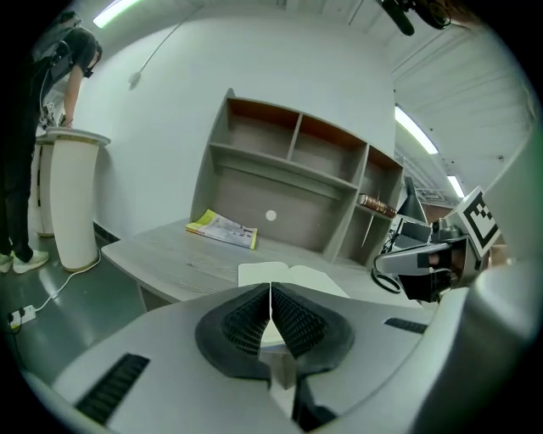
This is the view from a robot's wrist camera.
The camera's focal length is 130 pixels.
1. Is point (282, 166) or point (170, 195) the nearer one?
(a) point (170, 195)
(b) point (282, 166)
b
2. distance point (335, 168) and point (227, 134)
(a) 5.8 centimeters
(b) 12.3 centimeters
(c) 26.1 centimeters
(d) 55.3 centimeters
d
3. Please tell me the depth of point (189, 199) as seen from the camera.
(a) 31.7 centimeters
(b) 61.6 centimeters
b
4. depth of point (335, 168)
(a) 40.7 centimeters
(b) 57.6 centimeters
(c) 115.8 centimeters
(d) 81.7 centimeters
b
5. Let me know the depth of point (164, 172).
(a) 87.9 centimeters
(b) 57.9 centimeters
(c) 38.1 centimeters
b
